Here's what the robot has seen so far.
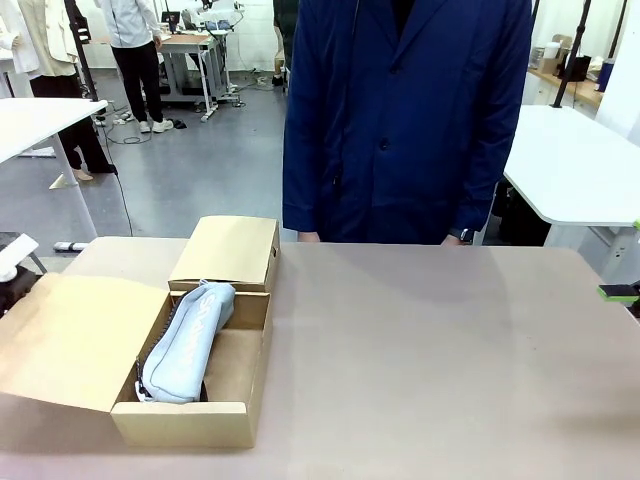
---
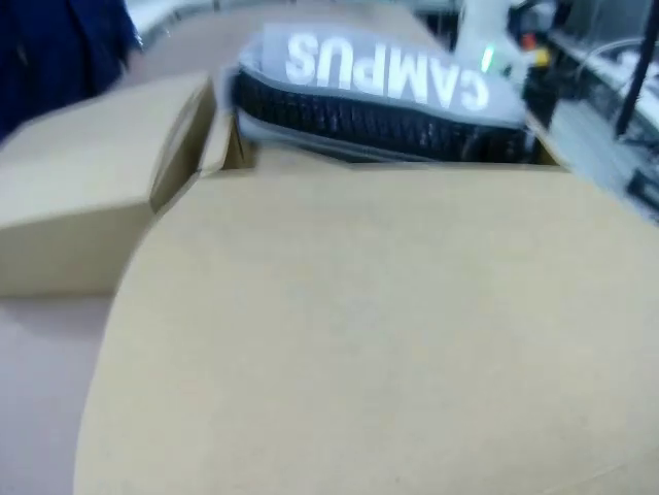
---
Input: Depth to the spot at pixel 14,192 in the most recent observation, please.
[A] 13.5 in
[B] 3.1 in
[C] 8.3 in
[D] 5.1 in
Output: [C]
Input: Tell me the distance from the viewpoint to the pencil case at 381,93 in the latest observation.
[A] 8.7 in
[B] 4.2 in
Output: [A]
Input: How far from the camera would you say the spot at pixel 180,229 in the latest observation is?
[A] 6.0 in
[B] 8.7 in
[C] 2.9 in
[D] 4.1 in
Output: [A]
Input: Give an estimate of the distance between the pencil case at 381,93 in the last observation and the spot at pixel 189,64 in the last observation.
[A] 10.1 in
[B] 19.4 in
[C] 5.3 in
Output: [B]
